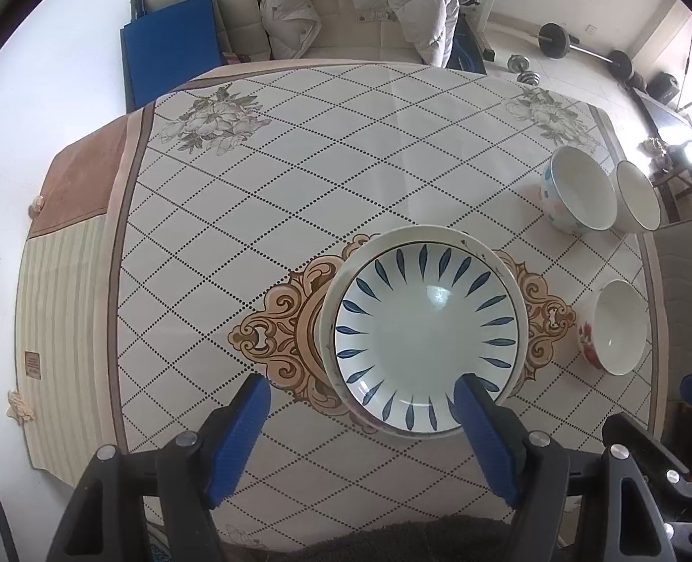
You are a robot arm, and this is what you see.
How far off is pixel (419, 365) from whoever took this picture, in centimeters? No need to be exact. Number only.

27

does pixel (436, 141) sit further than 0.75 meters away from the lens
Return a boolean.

False

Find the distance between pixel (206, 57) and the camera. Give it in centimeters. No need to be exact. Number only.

62

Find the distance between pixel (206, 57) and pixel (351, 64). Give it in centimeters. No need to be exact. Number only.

56

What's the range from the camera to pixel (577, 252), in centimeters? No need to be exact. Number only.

30

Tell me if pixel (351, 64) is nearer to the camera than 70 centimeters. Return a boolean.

True

